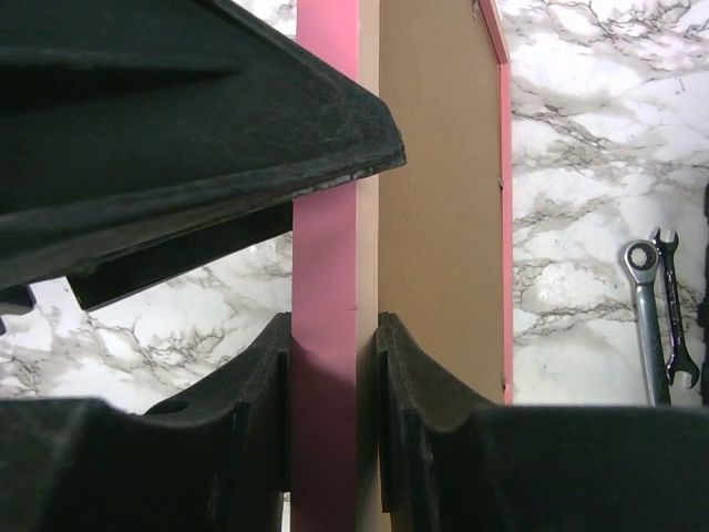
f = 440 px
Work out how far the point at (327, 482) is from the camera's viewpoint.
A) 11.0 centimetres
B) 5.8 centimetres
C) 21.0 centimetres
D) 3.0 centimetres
A
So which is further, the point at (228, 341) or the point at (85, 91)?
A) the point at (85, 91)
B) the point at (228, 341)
B
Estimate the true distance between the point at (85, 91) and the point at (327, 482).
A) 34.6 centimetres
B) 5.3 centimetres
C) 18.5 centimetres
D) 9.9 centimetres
D
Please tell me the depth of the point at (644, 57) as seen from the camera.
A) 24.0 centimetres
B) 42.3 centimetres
B
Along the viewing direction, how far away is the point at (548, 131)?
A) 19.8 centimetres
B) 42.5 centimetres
B
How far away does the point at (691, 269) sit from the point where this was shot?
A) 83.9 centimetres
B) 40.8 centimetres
B
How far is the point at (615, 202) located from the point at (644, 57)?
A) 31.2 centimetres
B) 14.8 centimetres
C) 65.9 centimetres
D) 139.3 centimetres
B
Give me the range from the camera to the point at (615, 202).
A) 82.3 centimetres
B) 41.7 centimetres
B
